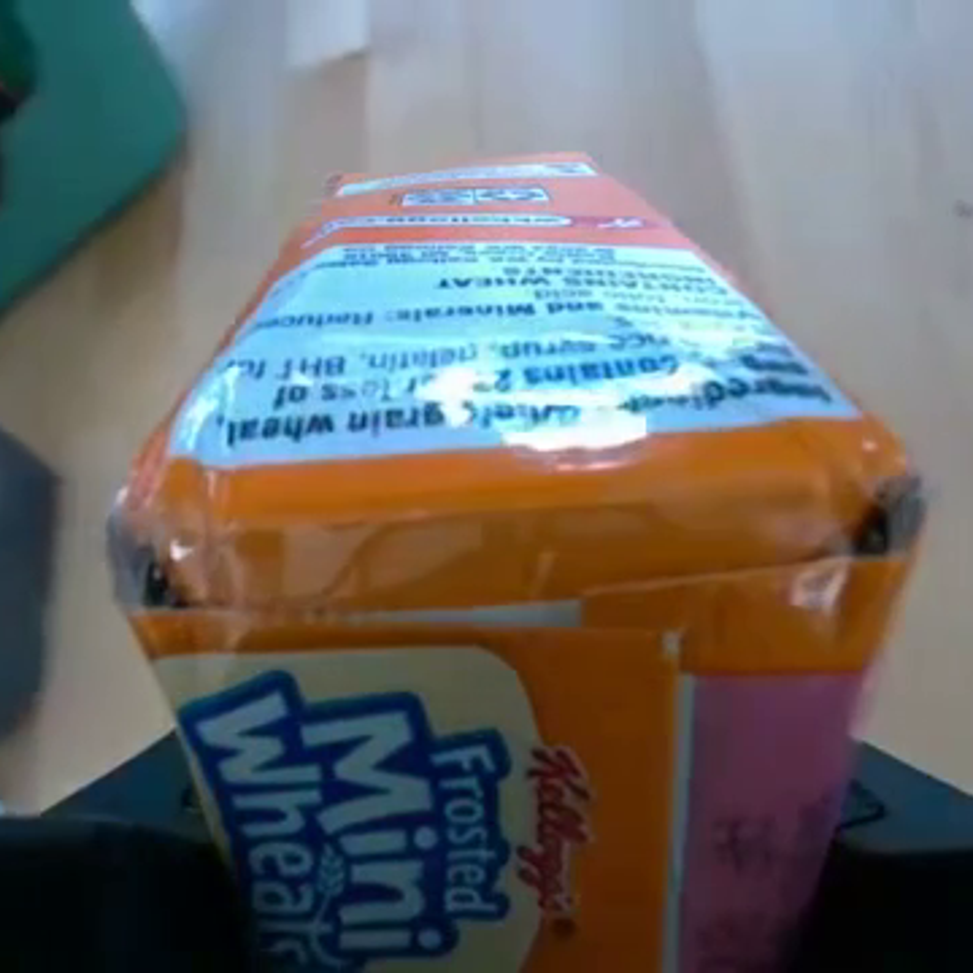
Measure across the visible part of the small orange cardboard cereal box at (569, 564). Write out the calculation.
Actual size ≈ 4.1 cm
Opposite edges: (112, 564), (912, 564)
Size in the image = 912 - 112 = 800 px
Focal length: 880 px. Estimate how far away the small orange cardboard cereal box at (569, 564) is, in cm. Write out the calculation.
Depth = focal length · actual size / size in the image = 880 · 4.1 / 800 = 4.5 cm
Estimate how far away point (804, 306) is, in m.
0.29
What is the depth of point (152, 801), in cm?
6.2
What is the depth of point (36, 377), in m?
0.41
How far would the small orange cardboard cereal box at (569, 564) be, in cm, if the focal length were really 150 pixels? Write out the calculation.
Depth = focal length · actual size / size in the image = 150 · 4.1 / 800 = 0.8 cm
